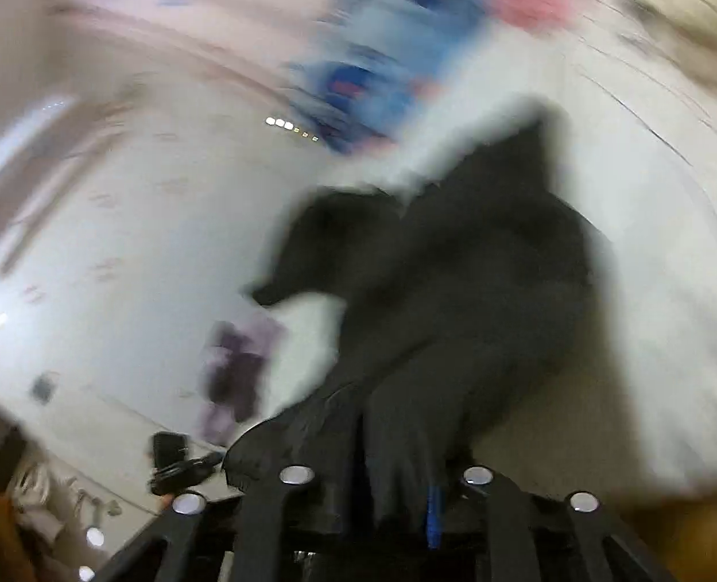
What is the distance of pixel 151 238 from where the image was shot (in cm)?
137.1

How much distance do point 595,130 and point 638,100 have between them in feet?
0.236

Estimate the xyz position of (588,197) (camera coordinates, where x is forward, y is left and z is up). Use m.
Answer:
(0.300, -0.231, 0.100)

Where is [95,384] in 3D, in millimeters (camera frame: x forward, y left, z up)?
(1039, 998, -329)

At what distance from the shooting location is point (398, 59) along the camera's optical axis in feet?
3.328

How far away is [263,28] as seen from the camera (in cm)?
104.5

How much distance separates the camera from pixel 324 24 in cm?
99.0

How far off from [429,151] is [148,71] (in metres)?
1.522

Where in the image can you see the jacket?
[473, 301]

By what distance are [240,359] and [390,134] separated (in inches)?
36.48

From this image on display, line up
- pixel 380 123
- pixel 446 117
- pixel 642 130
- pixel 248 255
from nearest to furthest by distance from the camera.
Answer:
pixel 642 130 → pixel 446 117 → pixel 380 123 → pixel 248 255

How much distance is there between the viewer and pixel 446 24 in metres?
0.890

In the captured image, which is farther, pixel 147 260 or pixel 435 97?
pixel 147 260

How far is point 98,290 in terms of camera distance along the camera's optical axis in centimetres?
117.8

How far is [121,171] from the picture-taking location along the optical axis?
55.09 inches

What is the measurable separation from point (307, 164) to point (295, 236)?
699mm

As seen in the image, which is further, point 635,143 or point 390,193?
point 390,193

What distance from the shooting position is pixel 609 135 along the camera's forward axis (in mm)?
295
